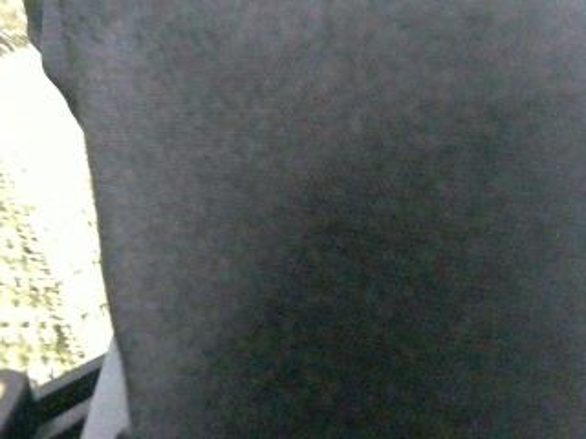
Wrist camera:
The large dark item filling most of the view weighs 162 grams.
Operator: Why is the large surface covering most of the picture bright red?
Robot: It isn't bright red; the large surface is a dark grey, nearly black colour.
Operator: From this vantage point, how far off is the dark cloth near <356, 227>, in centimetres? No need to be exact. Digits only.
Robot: 5
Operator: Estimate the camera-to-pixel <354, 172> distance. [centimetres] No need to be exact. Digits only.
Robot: 5
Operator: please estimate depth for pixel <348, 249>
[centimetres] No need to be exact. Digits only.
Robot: 5
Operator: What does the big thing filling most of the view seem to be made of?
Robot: It seems to be made of woven fabric.
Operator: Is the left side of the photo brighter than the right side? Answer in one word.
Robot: Yes
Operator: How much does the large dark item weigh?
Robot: The large dark item weighs 162 grams.
